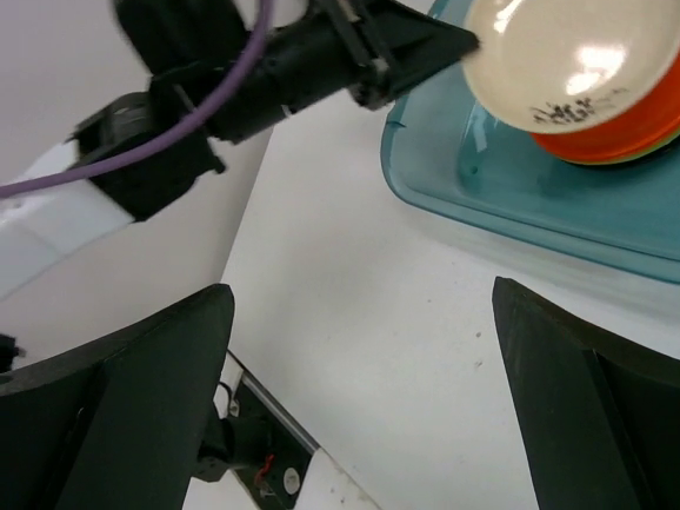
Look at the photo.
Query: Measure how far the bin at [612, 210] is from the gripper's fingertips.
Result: approx 30.6 centimetres
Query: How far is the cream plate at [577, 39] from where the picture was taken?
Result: Roughly 32.2 centimetres from the viewpoint.
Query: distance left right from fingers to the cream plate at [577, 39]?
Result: Probably 14.5 centimetres right.
